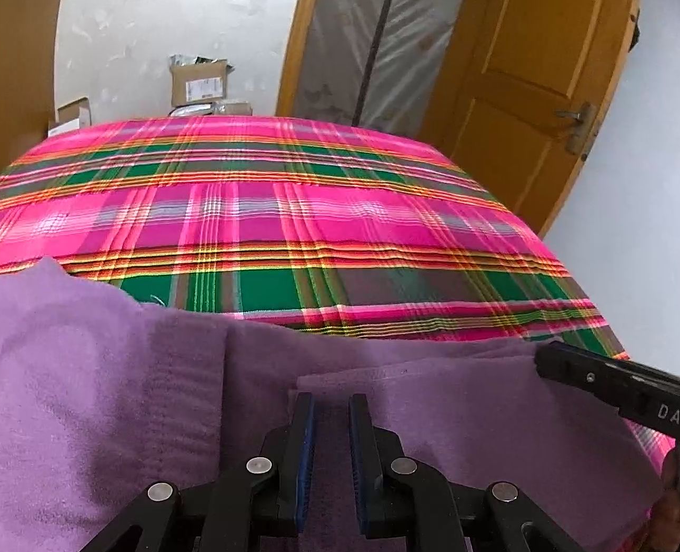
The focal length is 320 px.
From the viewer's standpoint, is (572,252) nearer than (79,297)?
No

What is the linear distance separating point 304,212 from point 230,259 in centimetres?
9.0

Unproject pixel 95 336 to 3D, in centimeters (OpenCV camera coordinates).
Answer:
(-9.3, 2.0, 9.6)

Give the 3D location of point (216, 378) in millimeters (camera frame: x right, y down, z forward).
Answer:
(-45, 37, 108)

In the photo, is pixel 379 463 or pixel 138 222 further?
pixel 138 222

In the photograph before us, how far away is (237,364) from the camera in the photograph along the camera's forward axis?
0.425 feet

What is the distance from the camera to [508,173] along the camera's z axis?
1.059m

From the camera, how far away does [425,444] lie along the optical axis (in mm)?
122

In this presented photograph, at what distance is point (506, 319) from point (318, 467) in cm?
18.3

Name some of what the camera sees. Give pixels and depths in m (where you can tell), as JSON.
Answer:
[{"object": "wooden door", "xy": [522, 62]}, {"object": "purple fleece cloth", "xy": [75, 404], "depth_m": 0.074}]

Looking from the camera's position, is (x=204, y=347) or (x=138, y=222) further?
(x=138, y=222)

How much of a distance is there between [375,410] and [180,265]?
0.148 m

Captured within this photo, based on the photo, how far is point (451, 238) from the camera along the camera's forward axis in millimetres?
302

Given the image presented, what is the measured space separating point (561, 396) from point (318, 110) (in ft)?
5.366

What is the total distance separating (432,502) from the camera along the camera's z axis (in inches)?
2.29

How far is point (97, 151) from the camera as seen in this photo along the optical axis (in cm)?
32.2

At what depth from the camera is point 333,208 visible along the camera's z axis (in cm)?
28.7

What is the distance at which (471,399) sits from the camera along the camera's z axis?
0.471ft
